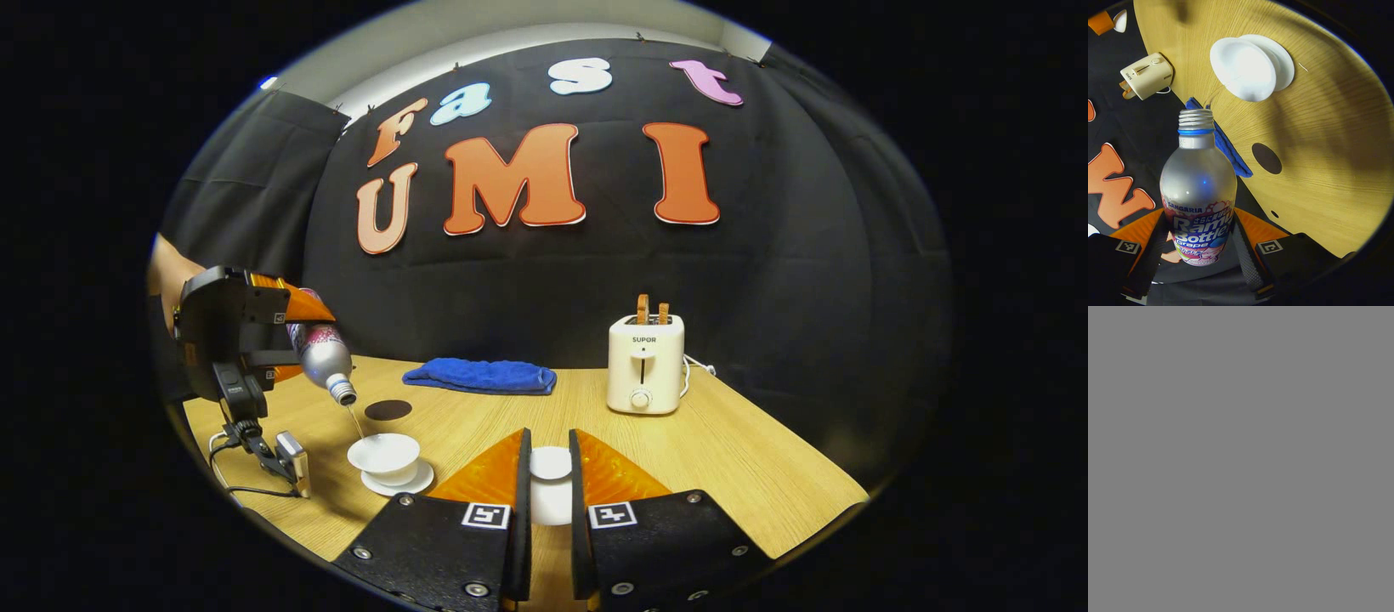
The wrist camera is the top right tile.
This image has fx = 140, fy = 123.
Give the depth of the bottle @ column 1199, row 191 relative to the camera. (in millimeters)
About 82 millimeters.
How far away does point column 1094, row 128 sit from the point where this was shot (millimeters)?
I'd estimate 332 millimeters.
camera to point column 1097, row 170 distance pls
(in millimeters)
Roughly 309 millimeters.
If I'm looking through this camera, how far away is point column 1175, row 160 (millimeters)?
88 millimeters from the camera.
distance camera point column 1150, row 196
(in millimeters)
405 millimeters or so.
